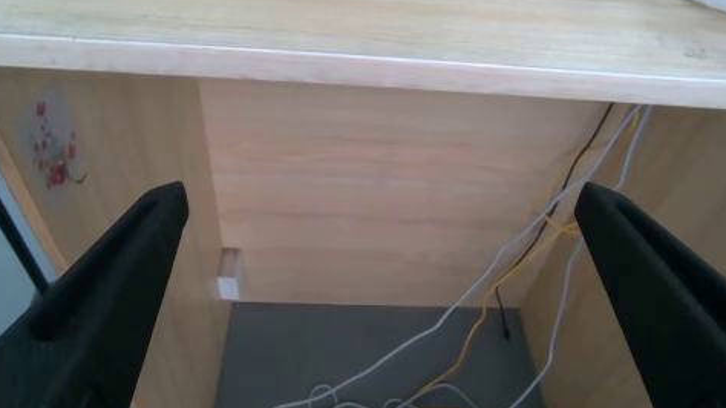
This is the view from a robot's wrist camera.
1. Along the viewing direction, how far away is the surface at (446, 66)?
Its depth is about 28.4 cm.
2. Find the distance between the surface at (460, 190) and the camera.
It's 99.1 cm away.
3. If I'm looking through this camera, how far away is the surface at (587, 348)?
Its depth is about 97.0 cm.
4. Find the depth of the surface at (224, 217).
I'd estimate 99.5 cm.
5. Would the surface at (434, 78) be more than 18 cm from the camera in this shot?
Yes
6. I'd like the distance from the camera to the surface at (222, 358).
109.4 cm.
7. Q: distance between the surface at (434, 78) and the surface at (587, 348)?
I get 86.2 cm.
